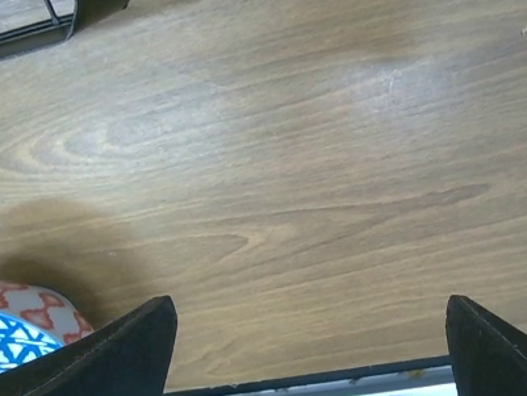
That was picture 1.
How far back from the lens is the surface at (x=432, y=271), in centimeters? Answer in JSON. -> {"estimate_cm": 29.2}
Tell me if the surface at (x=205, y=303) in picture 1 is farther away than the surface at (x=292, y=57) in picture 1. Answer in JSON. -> {"estimate": true}
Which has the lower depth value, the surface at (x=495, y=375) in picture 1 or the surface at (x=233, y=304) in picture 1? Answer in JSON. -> {"estimate": "surface at (x=495, y=375) in picture 1"}
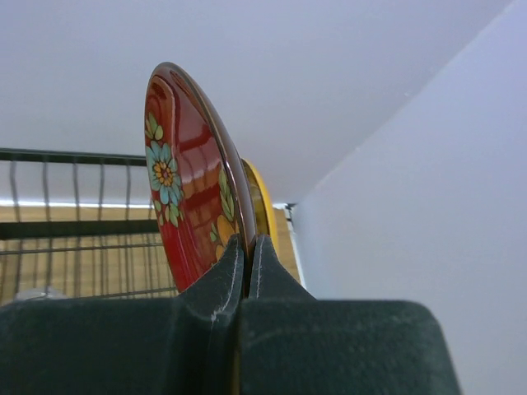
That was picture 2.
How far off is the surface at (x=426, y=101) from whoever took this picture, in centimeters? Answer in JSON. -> {"estimate_cm": 42.8}
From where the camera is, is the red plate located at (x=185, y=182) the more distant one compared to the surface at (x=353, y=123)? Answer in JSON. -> {"estimate": false}
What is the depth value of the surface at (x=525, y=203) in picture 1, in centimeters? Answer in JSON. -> {"estimate_cm": 26.3}
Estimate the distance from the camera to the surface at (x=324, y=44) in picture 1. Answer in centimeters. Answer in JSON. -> {"estimate_cm": 23.9}
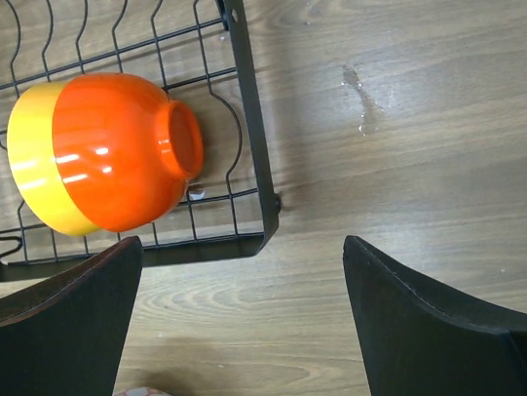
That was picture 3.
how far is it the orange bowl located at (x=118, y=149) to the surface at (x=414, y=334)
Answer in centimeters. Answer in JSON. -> {"estimate_cm": 18.8}
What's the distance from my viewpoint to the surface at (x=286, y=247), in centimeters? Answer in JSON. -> {"estimate_cm": 31.9}
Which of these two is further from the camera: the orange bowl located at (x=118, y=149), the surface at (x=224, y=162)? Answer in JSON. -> {"estimate": "surface at (x=224, y=162)"}
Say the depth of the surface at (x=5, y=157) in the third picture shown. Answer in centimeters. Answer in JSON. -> {"estimate_cm": 37.2}
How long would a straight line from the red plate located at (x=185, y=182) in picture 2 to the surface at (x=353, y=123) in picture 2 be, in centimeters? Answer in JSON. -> {"estimate_cm": 35.2}
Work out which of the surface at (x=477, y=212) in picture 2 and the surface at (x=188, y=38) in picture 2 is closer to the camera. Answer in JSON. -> {"estimate": "surface at (x=188, y=38) in picture 2"}
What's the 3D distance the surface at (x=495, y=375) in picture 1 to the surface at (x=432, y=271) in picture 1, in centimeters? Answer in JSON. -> {"estimate_cm": 20.2}
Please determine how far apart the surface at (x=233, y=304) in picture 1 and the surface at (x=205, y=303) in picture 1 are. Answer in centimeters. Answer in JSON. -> {"estimate_cm": 1.7}
